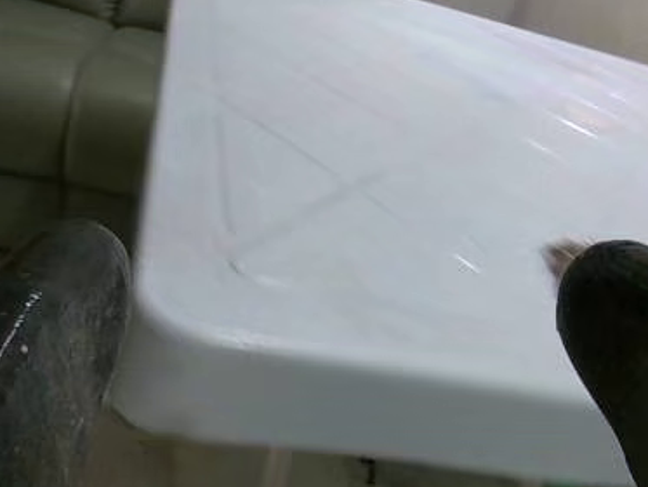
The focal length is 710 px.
Prompt: How far from the camera would you say the point at 46,430 is? Measure in inches. No need to be exact. Leave out the unit.
Response: 3

Prompt: So how far away from us is the point at 219,155 in this picture? Measure in inches. No need to be exact. Leave out the unit.
Response: 13

Prompt: is the point at 299,138 nearer to camera compared to the point at 176,393
Response: nope

Prompt: The point at 528,207 closer than 30 inches to the lens?
Response: yep

Prompt: Relative to the camera, is the point at 459,266 nearer than the point at 563,152?
Response: yep

